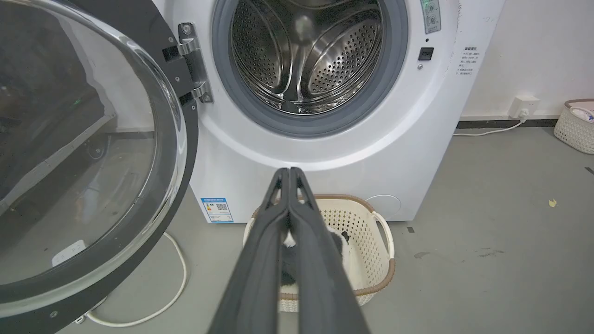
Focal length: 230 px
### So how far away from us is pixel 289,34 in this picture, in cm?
Around 69.6 cm.

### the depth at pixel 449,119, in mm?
Around 440 mm.

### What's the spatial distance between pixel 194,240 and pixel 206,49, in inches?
Around 20.9 in.

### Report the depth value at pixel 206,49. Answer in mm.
Around 392 mm.

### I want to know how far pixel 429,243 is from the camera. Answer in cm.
Around 62.5 cm.

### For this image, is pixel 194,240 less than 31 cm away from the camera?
No.

